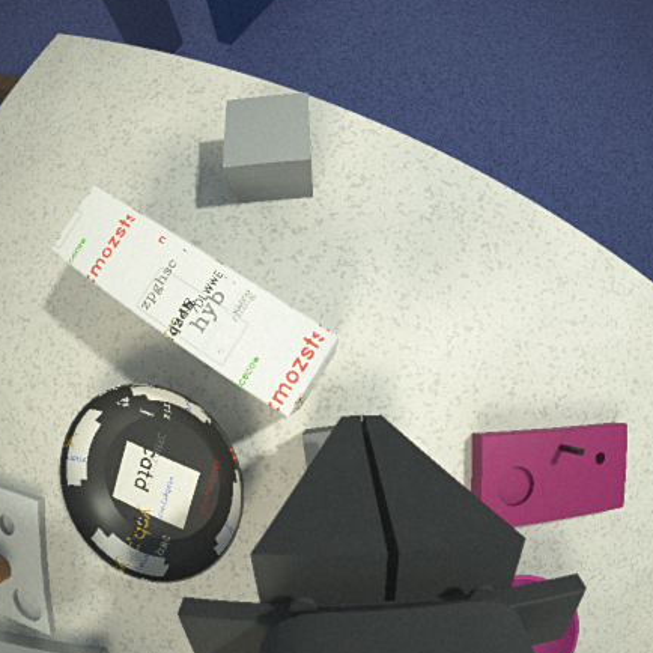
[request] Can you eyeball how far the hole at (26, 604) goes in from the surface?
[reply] about 6 mm
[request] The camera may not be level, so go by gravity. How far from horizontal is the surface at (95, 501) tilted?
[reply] about 41°
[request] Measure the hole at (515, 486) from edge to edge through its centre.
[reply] about 25 mm
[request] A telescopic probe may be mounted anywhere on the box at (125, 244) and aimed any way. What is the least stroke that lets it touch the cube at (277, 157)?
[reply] about 48 mm
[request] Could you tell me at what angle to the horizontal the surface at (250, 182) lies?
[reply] about 90°
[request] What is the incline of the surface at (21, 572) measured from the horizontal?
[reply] about 0°
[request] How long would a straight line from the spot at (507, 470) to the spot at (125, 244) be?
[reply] about 237 mm
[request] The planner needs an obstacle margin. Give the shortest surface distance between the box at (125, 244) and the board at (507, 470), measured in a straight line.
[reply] about 96 mm
